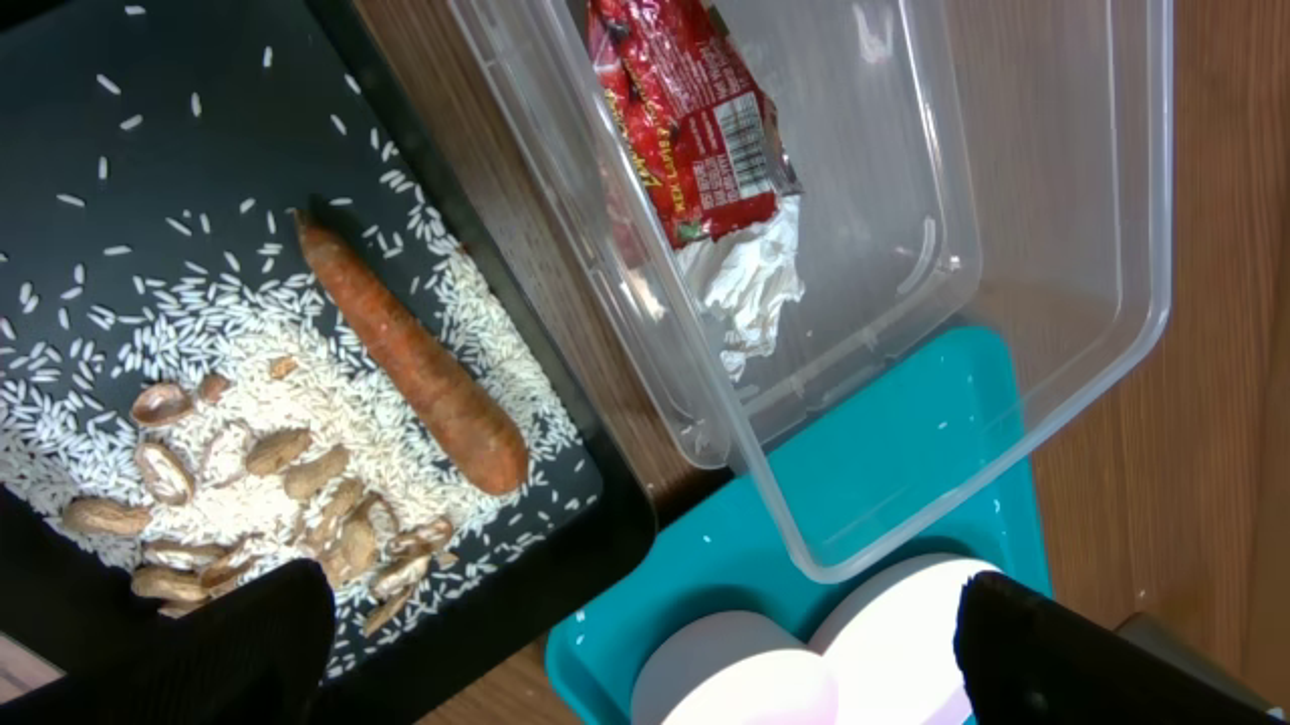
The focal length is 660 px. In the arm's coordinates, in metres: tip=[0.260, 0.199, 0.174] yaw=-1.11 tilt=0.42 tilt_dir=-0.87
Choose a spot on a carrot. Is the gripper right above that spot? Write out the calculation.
Carrot: at (464, 415)
Going straight down, the gripper lands at: (458, 298)
Error right in the image ≈ -0.005 m
Error up in the image ≈ -0.039 m
Image right, in the arm's axes = (cos(yaw), sin(yaw)) = (cos(-1.11), sin(-1.11)) = (0.445, -0.896)
Image up, in the arm's axes = (-sin(yaw), cos(yaw)) = (0.896, 0.445)
Move = error right × image right + error up × image up = -0.005 × (0.445, -0.896) + (-0.039) × (0.896, 0.445) = (-0.037, -0.013) m
New position = tip + move = (0.260, 0.199) + (-0.037, -0.013) = (0.223, 0.186) m
Distance to move = √((-0.037)² + (-0.013)²) = 0.039 m
Lined up (within 0.02 m)? 0.039 ≥ 0.02, so no
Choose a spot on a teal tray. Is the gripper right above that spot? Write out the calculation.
Teal tray: at (718, 566)
Going straight down, the gripper lands at: (458, 298)
Error right in the image ≈ 0.123 m
Error up in the image ≈ -0.162 m
Image right, in the arm's axes = (cos(yaw), sin(yaw)) = (cos(-1.11), sin(-1.11)) = (0.445, -0.896)
Image up, in the arm's axes = (-sin(yaw), cos(yaw)) = (0.896, 0.445)
Move = error right × image right + error up × image up = 0.123 × (0.445, -0.896) + (-0.162) × (0.896, 0.445) = (-0.090, -0.182) m
New position = tip + move = (0.260, 0.199) + (-0.090, -0.182) = (0.170, 0.017) m
Distance to move = √((-0.090)² + (-0.182)²) = 0.203 m
Lined up (within 0.02 m)? 0.203 ≥ 0.02, so no
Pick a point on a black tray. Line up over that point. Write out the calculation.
Black tray: at (73, 615)
Going straight down, the gripper lands at: (458, 298)
Error right in the image ≈ -0.142 m
Error up in the image ≈ -0.099 m
Image right, in the arm's axes = (cos(yaw), sin(yaw)) = (cos(-1.11), sin(-1.11)) = (0.445, -0.896)
Image up, in the arm's axes = (-sin(yaw), cos(yaw)) = (0.896, 0.445)
Move = error right × image right + error up × image up = -0.142 × (0.445, -0.896) + (-0.099) × (0.896, 0.445) = (-0.152, 0.083) m
New position = tip + move = (0.260, 0.199) + (-0.152, 0.083) = (0.108, 0.282) m
Distance to move = √((-0.152)² + 0.083²) = 0.173 m
Lined up before the move (within 0.02 m)? 0.173 ≥ 0.02, so no
